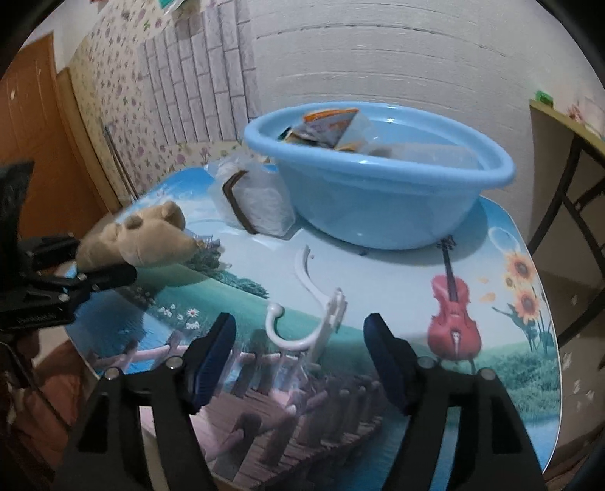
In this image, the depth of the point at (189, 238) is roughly 159 millimeters.
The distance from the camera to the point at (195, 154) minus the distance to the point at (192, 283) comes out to 762 millimeters.
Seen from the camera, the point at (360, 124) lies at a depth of 194 millimeters.
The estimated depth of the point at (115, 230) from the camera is 141 millimeters.
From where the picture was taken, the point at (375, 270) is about 179 millimeters away.
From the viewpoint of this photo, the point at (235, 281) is 183 millimeters away.
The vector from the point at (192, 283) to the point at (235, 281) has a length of 40 millimeters.
